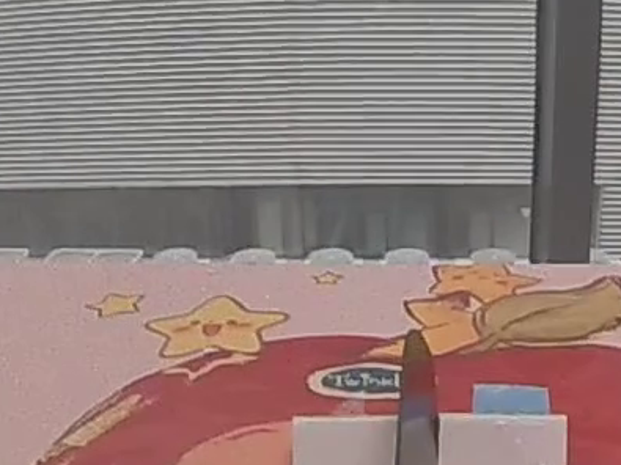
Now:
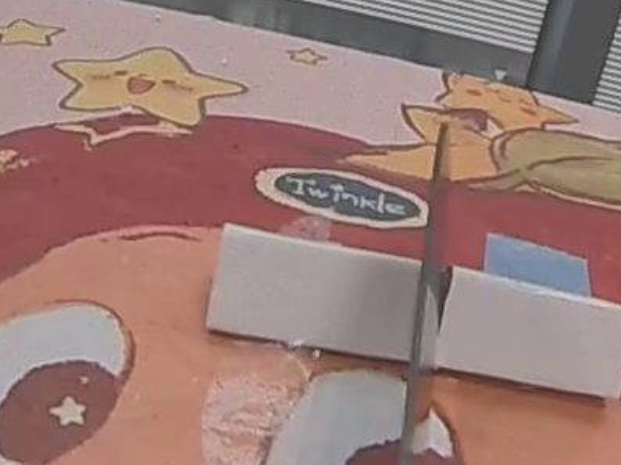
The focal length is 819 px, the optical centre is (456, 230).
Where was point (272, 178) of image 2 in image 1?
[319, 378]
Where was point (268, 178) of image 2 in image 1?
[316, 378]
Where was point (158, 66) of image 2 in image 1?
[220, 311]
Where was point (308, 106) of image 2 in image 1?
[336, 316]
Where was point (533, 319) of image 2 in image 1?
[499, 438]
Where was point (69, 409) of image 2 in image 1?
out of view
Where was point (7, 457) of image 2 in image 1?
out of view
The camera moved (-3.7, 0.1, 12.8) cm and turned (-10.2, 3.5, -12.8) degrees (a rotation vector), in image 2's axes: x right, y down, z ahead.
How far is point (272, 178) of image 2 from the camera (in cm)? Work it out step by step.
In image 1: (319, 378)
Lens distortion: small
Without the rotation = (319, 378) rotated by (10.2, -3.5, 12.8) degrees = (256, 193)
Shift in x = 256 - 272 = -16 px
Pixels from centre = 256 - 456 = -200 px
Depth = (focal length × move right - pixels from centre × move ahead) / shift = (819 × (-3.7) - (-200) × 12.8) / (-16) = (-3030.3 - (-2560)) / (-16) = -470.3 / (-16) = 29.4 cm
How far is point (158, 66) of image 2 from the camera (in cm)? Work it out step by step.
In image 1: (220, 311)
Lens distortion: too large to triangulate
Depth ≈ 36.8 cm
